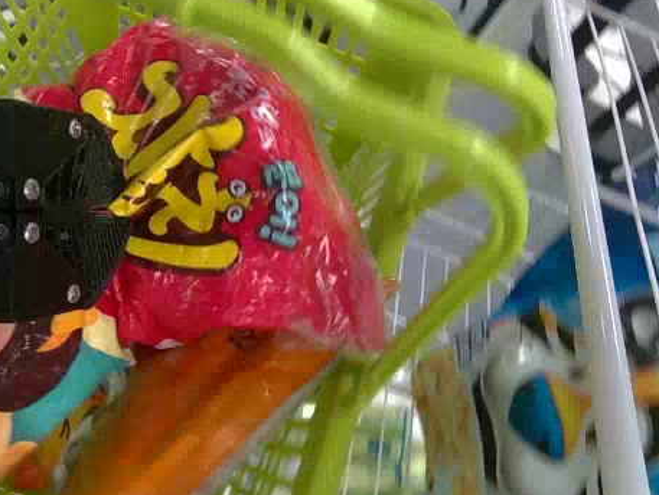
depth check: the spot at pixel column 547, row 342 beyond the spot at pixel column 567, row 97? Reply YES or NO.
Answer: YES.
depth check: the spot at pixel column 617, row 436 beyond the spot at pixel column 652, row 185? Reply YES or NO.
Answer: NO.
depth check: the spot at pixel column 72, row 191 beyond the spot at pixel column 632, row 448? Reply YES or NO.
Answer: NO.
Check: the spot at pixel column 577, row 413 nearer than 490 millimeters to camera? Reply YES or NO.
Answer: YES.
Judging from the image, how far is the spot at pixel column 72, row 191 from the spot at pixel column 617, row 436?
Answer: Looks like 168 millimeters.
